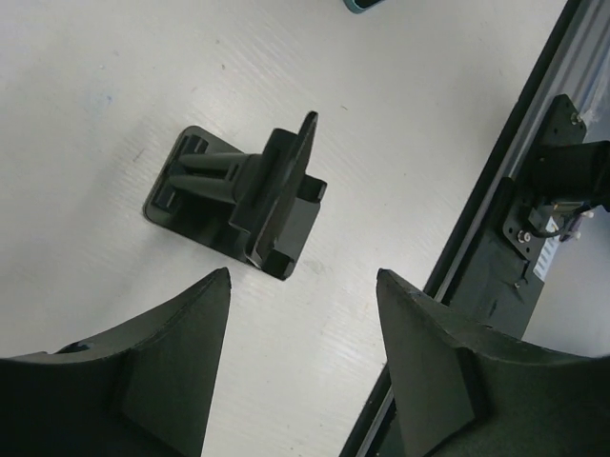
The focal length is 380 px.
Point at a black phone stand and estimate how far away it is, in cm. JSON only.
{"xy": [249, 207], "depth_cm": 15.7}
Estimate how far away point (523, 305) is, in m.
0.431
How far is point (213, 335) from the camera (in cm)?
12.4
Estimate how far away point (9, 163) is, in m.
0.203
